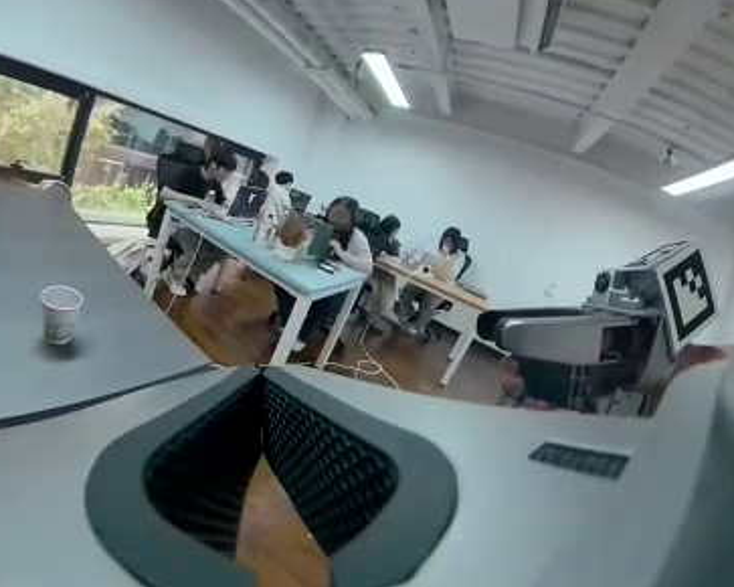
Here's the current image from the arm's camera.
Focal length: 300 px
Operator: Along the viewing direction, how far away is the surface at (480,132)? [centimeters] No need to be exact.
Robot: 387
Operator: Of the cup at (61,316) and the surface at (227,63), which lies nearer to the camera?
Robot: cup at (61,316)
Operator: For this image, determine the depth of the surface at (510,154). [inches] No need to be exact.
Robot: 150
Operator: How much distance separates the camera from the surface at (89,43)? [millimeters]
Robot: 1078
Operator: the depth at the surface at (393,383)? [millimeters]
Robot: 2492
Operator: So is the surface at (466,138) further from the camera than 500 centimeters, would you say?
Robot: No
